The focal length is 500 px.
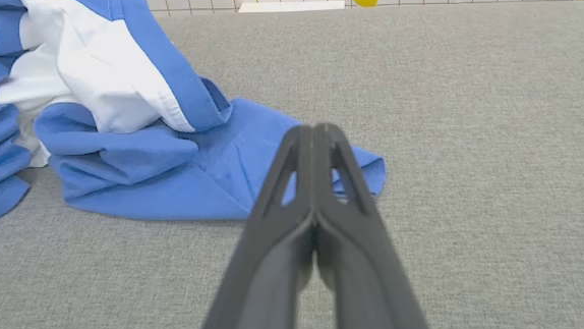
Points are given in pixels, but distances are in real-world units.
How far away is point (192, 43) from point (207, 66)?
0.179 ft

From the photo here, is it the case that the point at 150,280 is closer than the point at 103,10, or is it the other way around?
the point at 150,280

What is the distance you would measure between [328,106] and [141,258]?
6.36 inches

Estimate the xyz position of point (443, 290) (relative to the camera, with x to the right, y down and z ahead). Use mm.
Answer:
(73, 61, 249)

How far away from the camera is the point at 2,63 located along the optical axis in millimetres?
328

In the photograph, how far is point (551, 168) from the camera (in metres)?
0.294

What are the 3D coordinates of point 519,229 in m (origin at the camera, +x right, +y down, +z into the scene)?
(0.121, 0.034, 0.267)

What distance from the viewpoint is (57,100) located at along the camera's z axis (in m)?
0.316

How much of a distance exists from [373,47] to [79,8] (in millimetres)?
235

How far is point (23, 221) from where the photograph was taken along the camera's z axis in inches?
12.24

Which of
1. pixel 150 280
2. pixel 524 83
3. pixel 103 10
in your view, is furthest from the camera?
pixel 524 83

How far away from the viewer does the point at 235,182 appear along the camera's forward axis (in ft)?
0.970

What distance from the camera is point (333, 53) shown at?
0.413 meters

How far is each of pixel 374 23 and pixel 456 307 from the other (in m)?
0.290

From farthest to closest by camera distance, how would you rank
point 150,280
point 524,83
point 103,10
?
point 524,83, point 103,10, point 150,280

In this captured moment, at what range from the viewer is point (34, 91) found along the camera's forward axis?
316 mm

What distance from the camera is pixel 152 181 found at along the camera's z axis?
0.988ft

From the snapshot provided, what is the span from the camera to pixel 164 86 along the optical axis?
0.286 metres

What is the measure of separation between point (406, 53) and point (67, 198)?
275 mm

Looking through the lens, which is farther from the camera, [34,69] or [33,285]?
[34,69]

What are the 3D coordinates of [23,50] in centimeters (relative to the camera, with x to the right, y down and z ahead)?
(-18.2, -7.7, 33.0)

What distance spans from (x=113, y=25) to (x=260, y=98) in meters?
0.118

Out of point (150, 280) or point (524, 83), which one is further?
point (524, 83)
